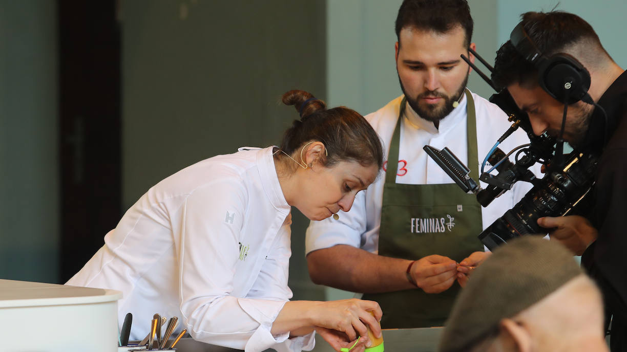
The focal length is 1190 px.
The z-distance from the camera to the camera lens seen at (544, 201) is 2.4 meters.
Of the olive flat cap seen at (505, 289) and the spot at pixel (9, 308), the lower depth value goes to the olive flat cap seen at (505, 289).
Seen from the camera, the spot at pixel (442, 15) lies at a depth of 3.2 meters.
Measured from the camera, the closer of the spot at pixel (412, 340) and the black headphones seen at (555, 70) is the black headphones seen at (555, 70).
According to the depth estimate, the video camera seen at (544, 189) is 2.5 meters from the camera.
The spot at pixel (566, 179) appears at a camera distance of 2.4 meters.
